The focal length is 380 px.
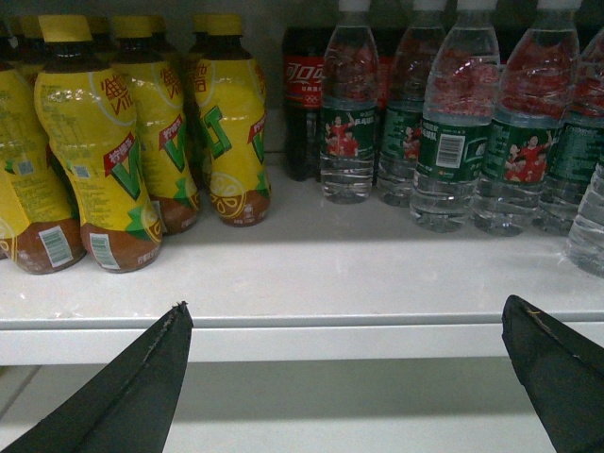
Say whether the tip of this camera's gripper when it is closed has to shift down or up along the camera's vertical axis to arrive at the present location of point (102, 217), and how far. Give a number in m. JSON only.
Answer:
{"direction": "up", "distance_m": 0.040}

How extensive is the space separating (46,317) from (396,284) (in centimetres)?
28.8

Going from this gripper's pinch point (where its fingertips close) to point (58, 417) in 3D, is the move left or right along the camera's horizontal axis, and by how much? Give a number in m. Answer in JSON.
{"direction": "left", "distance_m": 0.051}

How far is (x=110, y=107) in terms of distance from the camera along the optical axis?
0.910ft

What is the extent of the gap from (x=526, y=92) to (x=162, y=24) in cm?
34.9

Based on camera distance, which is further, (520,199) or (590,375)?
(520,199)

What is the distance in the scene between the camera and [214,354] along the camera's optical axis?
0.298 meters

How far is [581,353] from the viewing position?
7.6 cm

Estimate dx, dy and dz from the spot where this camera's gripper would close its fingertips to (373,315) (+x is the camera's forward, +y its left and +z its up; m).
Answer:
(0.202, -0.041, -0.040)

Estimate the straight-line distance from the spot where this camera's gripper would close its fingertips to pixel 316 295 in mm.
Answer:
224

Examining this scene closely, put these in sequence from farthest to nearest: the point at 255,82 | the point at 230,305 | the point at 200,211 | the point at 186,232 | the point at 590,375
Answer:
the point at 200,211
the point at 186,232
the point at 255,82
the point at 230,305
the point at 590,375

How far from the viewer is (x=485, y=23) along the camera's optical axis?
32.5cm

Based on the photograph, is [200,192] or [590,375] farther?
[200,192]

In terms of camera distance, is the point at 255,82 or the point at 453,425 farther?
the point at 453,425

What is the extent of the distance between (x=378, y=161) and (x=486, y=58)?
16.2 cm

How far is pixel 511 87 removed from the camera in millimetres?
335

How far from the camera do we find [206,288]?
12.95 inches

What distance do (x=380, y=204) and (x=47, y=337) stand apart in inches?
14.20

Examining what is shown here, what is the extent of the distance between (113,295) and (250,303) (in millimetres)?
117

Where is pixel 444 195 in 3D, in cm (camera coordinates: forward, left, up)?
(38.5, -13.6, 4.3)

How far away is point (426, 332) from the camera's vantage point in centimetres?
29.8

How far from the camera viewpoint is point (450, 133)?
1.158 feet

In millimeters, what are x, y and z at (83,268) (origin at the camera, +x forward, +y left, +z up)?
(350, 211, -29)

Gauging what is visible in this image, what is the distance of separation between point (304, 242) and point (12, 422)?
435 mm

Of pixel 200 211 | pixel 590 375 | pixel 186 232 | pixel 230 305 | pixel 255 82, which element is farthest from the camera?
pixel 200 211

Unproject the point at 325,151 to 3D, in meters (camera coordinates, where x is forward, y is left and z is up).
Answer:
(0.445, -0.017, 0.102)

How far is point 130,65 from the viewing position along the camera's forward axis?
316 millimetres
